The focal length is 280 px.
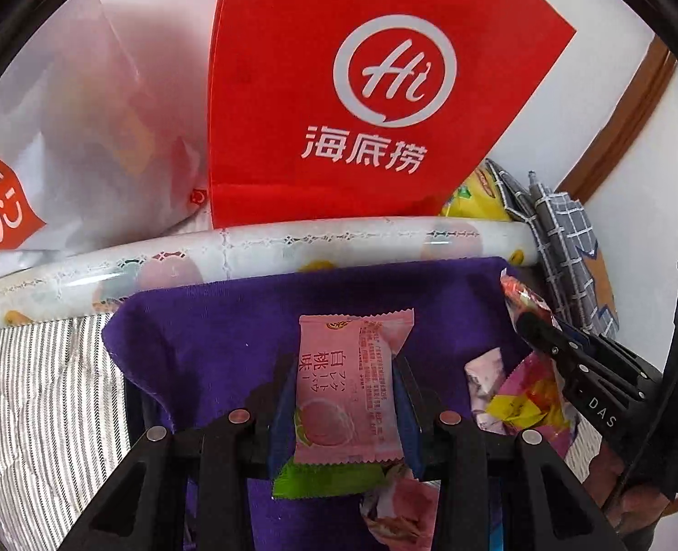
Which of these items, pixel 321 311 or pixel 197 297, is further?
pixel 321 311

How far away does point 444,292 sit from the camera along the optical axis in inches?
9.47

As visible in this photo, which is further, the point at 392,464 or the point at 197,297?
the point at 197,297

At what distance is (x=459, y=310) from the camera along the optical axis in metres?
0.240

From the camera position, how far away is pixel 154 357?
0.133 metres

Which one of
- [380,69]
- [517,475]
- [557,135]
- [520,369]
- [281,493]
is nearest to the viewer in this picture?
[517,475]

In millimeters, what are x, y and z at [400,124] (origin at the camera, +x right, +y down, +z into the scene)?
(42, -108, 175)

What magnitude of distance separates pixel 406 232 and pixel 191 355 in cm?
17.9

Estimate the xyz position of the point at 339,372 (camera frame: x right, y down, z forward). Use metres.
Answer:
(0.000, 0.037, 0.104)

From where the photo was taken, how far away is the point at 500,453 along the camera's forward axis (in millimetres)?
57

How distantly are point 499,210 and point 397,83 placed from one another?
10.05 inches

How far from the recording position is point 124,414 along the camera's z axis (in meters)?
0.124

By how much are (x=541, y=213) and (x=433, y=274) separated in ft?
0.689

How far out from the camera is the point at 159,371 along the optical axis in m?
0.131

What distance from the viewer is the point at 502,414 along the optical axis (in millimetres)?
148

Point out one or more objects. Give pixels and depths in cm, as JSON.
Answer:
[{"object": "purple cloth", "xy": [212, 338], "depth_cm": 16.5}, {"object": "red paper bag", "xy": [339, 105], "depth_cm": 15.6}, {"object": "pink peach-print packet", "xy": [350, 387], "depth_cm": 10.0}]

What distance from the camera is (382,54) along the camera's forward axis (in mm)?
129

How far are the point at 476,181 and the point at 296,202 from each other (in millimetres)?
245
